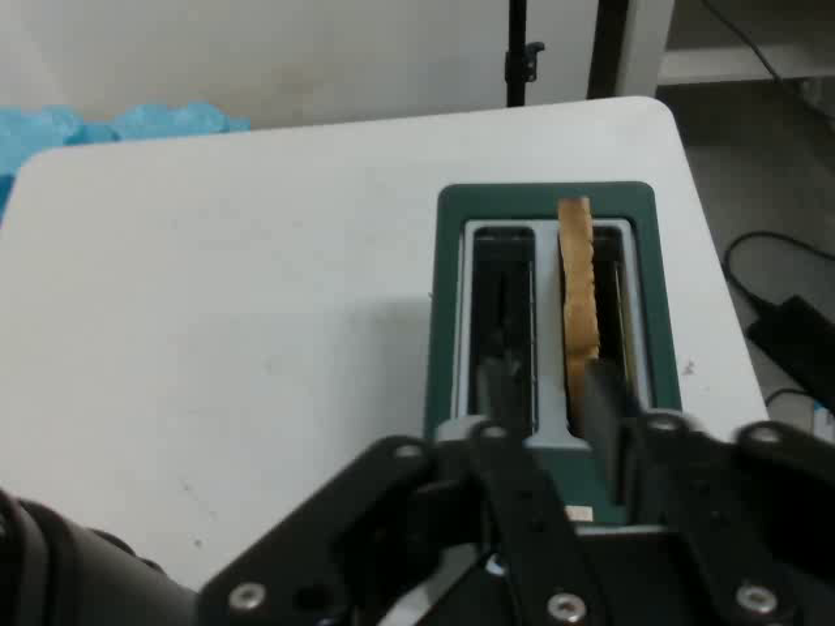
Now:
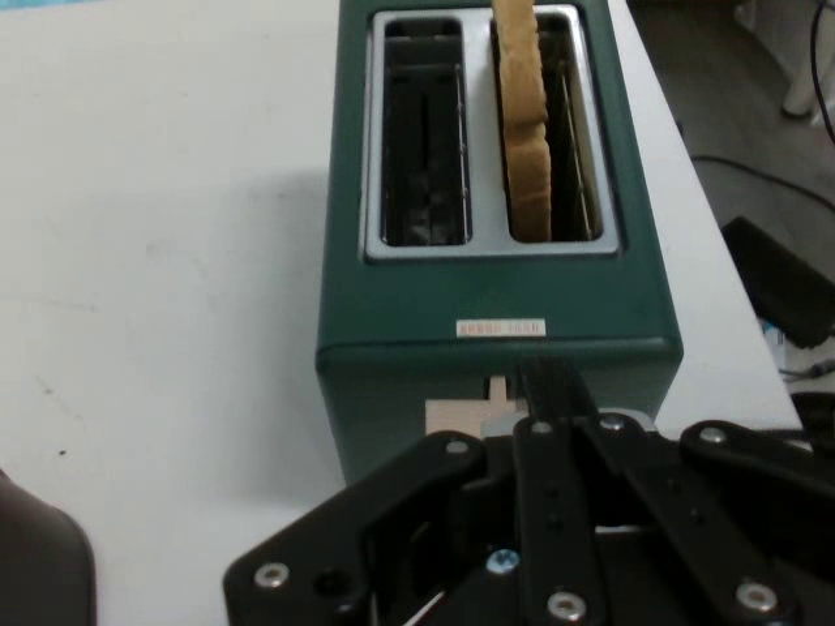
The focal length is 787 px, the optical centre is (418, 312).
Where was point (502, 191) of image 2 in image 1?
[563, 387]
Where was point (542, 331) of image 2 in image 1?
[589, 518]
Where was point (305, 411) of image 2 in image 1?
hidden
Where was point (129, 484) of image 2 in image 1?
hidden
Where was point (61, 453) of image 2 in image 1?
[197, 543]
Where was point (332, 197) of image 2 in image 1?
[430, 384]
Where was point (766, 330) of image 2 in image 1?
[816, 412]
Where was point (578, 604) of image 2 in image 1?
on the gripper
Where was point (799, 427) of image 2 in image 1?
hidden
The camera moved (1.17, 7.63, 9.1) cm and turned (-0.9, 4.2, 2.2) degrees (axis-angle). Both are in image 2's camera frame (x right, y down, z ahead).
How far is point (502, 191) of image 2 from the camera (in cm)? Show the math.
Same point in image 1: (563, 387)
Lens distortion: small
Without the rotation = (563, 387) rotated by (0.9, -4.2, -2.2) degrees = (506, 369)
Disparity in y = 369 − 191 = 178 px
Pixels from centre = 369 − 312 = 57 px
Depth = (focal length × move down − pixels from centre × move ahead) / disparity = (787 × 7.63 − 57 × 9.1) / 178 = (6004.81 − 518.7) / 178 = 5486.11 / 178 = 30.8 cm
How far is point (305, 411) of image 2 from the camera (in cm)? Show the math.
Same point in image 1: hidden, so can't triangulate
Estimated depth ≈ 43.8 cm
